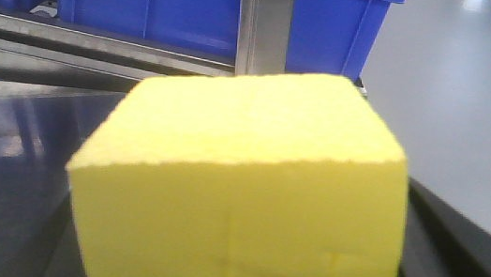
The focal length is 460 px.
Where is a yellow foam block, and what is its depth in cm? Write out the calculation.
Location: (238, 192)
Edges: (71, 199), (407, 199)
Span in pixels = 407 - 71 = 336 px
True span ≈ 5.4 cm
Distance = focal length · true span / span in pixels = 460 · 5.4 / 336 = 7.4 cm
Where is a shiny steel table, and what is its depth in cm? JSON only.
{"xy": [0, 145], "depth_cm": 47.9}
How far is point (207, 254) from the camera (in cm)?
7.8
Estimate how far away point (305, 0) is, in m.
0.630
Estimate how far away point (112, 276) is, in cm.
8.1
